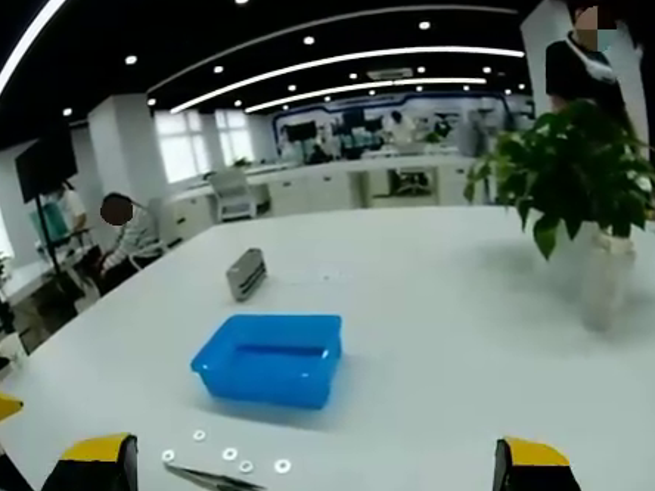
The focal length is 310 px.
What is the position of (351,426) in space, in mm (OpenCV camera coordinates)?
(27, 184, 280)

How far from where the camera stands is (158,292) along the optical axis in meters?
0.698

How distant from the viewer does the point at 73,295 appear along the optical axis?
68.07 inches

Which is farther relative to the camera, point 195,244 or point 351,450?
point 195,244

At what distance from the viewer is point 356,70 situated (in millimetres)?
5277

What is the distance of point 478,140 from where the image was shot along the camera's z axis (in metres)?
2.923

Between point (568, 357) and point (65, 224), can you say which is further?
point (65, 224)

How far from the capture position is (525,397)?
0.264m

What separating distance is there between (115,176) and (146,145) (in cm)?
65.1

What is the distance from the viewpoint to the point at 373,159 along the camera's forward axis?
320.9 centimetres

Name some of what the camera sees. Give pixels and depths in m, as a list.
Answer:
- plant (568, 177): 0.361 m
- container (267, 356): 0.410 m

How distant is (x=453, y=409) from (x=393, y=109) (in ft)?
19.534

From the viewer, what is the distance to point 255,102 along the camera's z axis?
5857 millimetres

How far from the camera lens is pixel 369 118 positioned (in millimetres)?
5488

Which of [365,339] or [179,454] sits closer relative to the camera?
[179,454]

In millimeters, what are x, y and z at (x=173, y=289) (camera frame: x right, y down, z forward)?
(-383, 102, 704)

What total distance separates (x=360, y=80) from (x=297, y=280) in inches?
228.34

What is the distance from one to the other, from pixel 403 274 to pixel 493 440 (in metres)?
0.388
